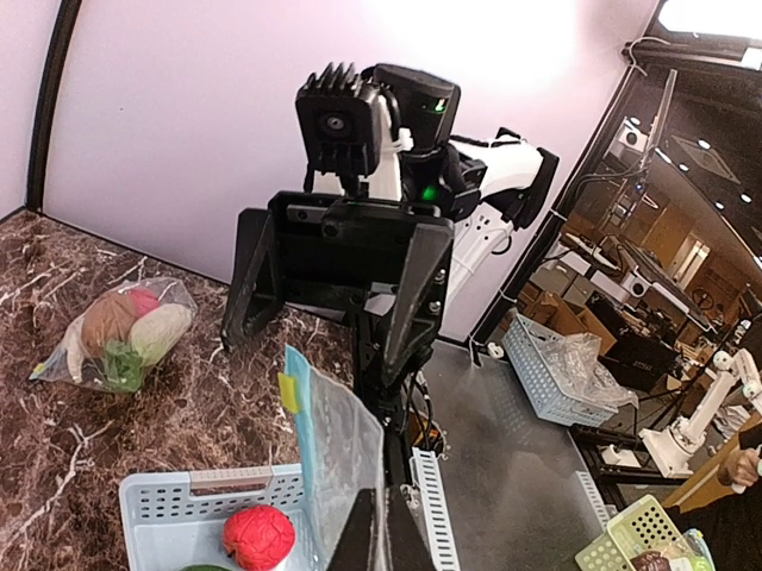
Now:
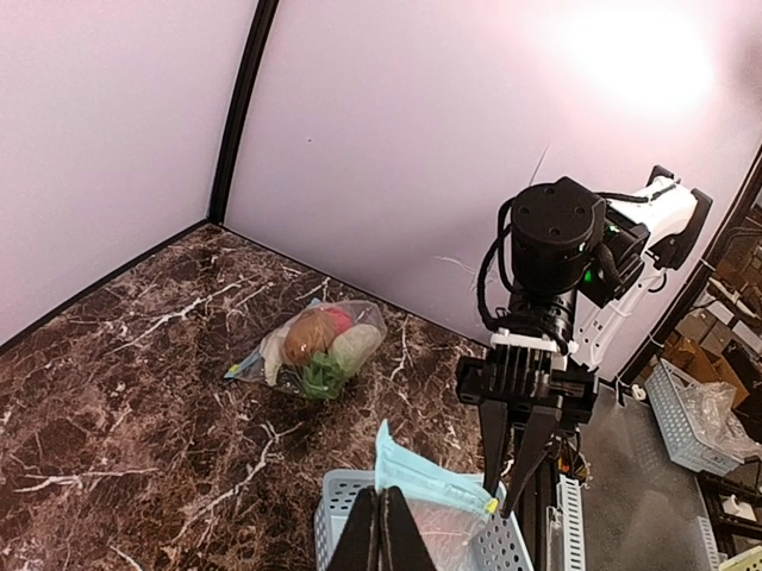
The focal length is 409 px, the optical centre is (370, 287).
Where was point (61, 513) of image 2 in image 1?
out of view
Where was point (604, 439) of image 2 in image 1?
[460, 404]
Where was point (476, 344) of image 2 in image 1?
[308, 314]
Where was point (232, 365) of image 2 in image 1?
[37, 365]
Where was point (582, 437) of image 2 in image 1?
[434, 403]
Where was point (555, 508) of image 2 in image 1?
[410, 486]
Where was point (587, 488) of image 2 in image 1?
[445, 459]
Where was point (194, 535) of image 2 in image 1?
[11, 564]
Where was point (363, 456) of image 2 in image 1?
[181, 452]
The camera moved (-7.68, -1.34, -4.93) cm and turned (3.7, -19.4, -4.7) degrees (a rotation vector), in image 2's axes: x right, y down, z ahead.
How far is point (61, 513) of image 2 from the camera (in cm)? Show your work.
Same point in image 1: out of view, so can't triangulate
Depth by eye ~ 28.2 cm
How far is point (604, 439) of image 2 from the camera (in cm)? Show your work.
Same point in image 1: (460, 404)
Lens distortion: too large to triangulate
Depth by eye ~ 65.5 cm
